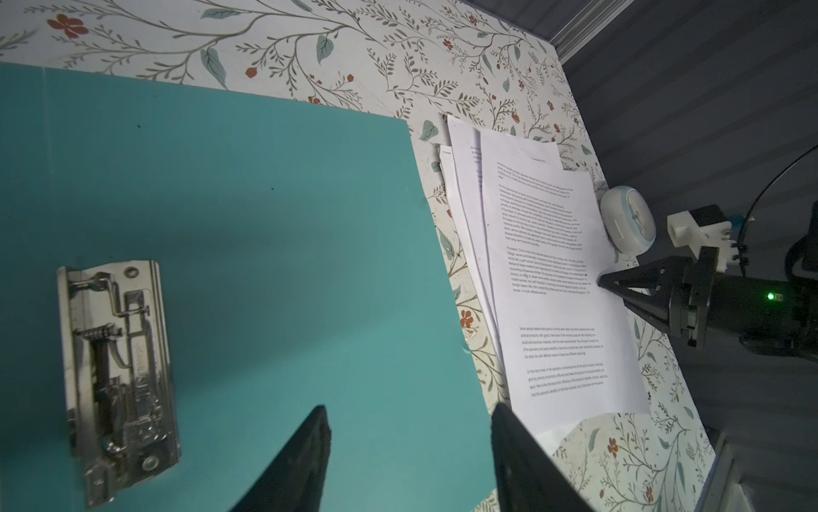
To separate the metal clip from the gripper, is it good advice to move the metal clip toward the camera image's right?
no
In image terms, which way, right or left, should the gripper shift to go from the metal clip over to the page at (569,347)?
right
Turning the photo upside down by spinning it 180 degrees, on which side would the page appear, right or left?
left
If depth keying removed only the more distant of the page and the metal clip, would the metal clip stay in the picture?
yes
